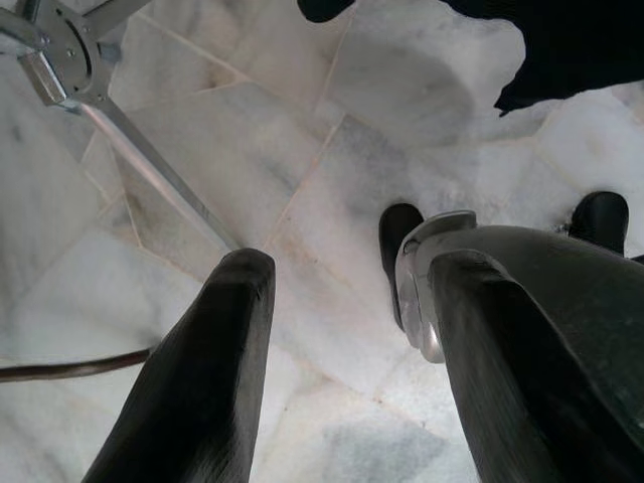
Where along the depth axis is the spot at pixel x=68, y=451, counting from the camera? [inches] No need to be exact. 28
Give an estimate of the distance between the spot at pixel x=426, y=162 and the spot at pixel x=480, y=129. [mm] 88
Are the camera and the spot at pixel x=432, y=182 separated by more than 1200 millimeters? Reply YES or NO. NO
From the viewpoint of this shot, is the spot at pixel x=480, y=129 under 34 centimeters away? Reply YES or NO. NO
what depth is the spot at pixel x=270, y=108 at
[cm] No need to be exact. 61
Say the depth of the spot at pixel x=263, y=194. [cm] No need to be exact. 62
